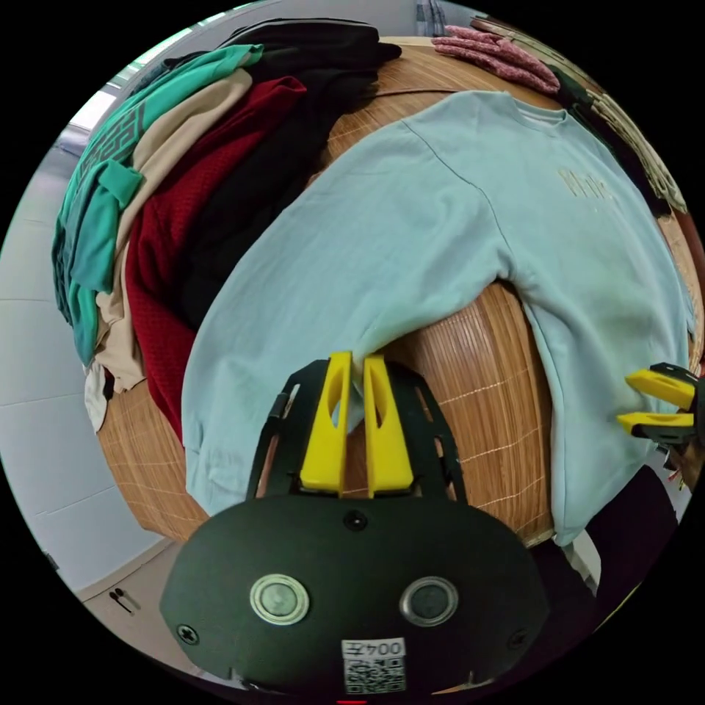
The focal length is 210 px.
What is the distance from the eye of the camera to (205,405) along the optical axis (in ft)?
0.669

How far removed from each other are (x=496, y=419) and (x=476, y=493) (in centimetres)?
8.6

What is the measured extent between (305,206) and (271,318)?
0.125 metres

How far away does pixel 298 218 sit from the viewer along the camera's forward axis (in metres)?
0.183

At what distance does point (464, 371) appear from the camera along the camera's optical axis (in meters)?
0.175

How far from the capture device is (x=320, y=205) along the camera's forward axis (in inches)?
7.11

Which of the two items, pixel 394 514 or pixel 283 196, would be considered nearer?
pixel 394 514

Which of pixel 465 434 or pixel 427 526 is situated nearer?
pixel 427 526

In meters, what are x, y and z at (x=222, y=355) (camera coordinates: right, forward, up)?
(-0.146, 0.202, 0.004)

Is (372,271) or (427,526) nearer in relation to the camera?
(427,526)

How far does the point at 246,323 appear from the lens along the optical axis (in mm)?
199

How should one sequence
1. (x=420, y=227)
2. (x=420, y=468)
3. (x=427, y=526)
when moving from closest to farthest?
(x=427, y=526), (x=420, y=468), (x=420, y=227)

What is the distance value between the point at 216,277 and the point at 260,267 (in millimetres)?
57

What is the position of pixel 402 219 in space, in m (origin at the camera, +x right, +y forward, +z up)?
(0.046, 0.169, 0.134)

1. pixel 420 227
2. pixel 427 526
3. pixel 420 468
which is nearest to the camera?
pixel 427 526

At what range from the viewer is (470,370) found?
0.173 m

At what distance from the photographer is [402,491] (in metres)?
0.060

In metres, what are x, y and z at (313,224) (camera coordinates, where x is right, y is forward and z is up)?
(-0.042, 0.185, 0.139)

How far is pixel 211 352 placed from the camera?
0.650 feet

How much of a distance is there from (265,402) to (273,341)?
0.207 ft

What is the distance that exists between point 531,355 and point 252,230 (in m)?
0.320

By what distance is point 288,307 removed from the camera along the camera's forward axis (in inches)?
7.67

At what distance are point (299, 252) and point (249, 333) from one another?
0.098 meters
